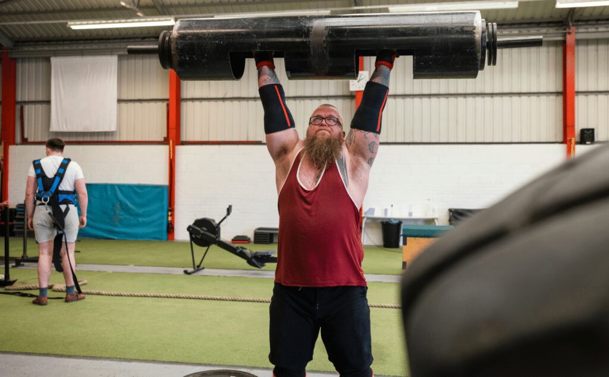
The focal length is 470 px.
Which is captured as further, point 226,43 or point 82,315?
point 82,315

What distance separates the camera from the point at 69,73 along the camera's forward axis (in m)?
11.1

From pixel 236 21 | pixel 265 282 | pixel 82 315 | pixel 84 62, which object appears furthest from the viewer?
pixel 84 62

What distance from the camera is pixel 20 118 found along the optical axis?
11.5 meters

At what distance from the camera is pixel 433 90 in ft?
32.4

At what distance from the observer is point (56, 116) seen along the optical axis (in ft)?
36.4

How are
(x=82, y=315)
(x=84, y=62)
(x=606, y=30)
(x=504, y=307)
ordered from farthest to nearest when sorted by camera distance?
(x=84, y=62), (x=606, y=30), (x=82, y=315), (x=504, y=307)

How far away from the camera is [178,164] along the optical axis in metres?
10.7

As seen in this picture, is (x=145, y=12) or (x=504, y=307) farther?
(x=145, y=12)

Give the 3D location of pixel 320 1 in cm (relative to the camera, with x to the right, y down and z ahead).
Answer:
(32, -377, 948)

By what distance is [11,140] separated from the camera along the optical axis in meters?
11.5

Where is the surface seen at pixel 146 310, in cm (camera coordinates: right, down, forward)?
(-142, 109, 420)

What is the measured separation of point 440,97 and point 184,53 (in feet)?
29.1

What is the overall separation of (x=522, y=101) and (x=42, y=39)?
11.2 metres

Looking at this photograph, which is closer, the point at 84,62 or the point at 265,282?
the point at 265,282

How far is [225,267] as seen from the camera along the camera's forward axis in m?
6.51

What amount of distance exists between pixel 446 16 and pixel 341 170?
72cm

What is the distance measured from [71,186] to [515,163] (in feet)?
27.0

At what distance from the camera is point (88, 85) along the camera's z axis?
11.1 m

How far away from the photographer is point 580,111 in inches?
373

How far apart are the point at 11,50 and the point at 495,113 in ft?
37.4

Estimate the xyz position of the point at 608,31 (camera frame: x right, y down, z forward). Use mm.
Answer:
(5985, -3101, 9258)

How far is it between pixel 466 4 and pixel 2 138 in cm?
1092
